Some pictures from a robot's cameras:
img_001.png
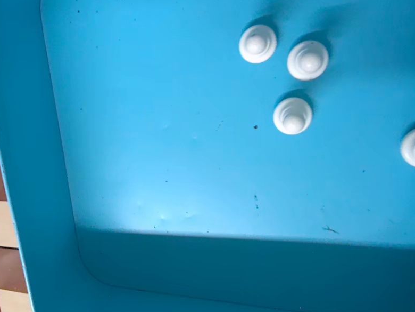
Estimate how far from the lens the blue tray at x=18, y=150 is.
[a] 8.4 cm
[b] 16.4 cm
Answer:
b
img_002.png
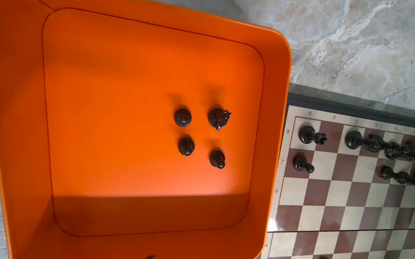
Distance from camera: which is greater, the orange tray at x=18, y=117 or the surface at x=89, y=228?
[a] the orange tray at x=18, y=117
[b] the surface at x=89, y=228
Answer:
b
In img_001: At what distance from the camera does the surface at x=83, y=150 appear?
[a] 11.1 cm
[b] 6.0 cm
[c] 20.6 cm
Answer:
c
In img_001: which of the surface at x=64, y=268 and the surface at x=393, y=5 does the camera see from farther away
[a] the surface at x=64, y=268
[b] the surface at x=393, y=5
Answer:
a
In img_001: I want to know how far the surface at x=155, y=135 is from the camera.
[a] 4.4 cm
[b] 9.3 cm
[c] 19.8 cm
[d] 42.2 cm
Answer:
c
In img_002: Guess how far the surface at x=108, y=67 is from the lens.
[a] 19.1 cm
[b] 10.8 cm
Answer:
a
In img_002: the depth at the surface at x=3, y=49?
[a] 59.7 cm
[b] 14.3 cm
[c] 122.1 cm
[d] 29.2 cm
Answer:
b
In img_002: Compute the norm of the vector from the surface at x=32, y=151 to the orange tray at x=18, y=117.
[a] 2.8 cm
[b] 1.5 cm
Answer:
a
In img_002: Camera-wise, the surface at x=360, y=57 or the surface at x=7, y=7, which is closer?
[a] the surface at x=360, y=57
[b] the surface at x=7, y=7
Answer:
b
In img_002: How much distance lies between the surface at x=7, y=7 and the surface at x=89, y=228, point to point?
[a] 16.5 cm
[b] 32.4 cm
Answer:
a
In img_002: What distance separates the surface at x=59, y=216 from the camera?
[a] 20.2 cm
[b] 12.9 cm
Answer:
a
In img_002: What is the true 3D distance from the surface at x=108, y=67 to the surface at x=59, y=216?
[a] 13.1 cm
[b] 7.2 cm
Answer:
a
